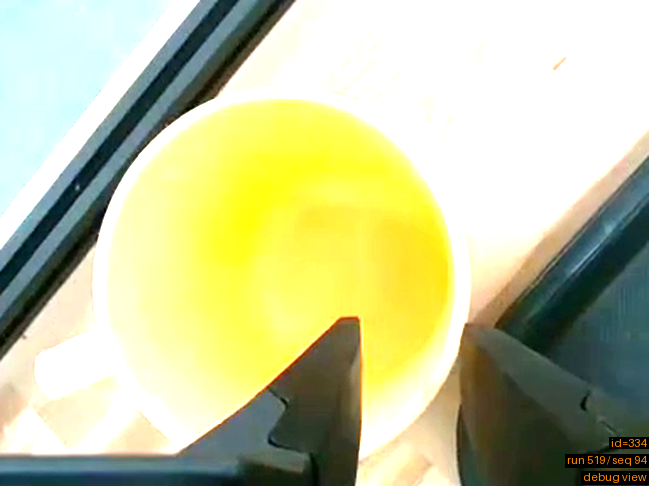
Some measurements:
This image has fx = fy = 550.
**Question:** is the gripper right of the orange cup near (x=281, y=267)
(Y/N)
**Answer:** Y

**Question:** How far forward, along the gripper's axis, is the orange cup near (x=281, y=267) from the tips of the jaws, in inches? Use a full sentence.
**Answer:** Counting only the direction the gripper points, the orange cup near (x=281, y=267) is ahead of the jaw tips by 3.2 inches.

